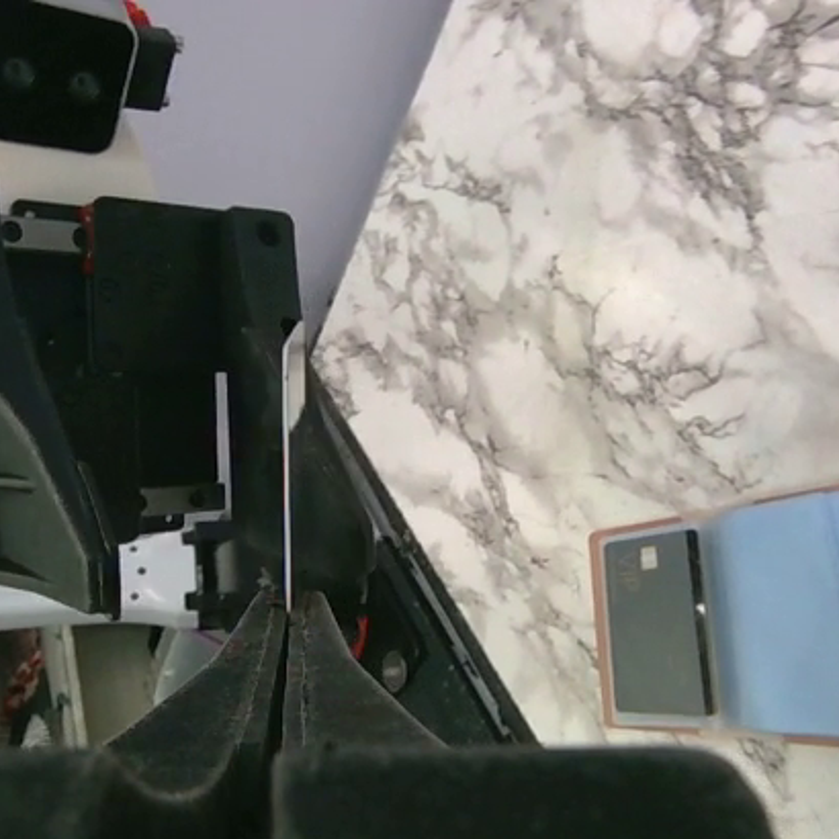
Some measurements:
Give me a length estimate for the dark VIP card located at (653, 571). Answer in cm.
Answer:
Roughly 8.6 centimetres
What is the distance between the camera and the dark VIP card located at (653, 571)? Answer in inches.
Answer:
Roughly 15.5 inches
